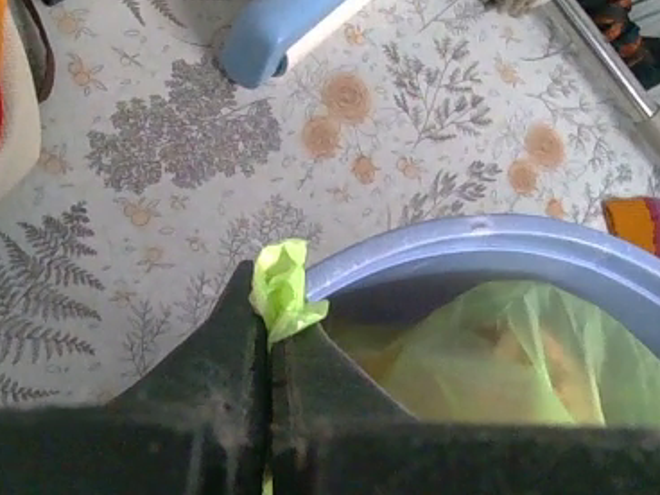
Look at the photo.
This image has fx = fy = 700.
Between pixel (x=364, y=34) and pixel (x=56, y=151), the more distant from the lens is pixel (x=364, y=34).
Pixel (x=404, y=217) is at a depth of 20 inches.
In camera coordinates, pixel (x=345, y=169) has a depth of 20 inches.
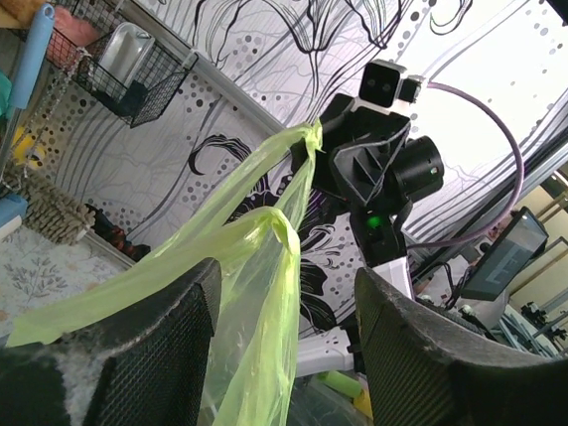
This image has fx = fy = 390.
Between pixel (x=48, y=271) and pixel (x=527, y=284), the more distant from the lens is pixel (x=527, y=284).
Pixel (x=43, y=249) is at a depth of 30 inches.
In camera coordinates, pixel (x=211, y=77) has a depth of 31 inches.
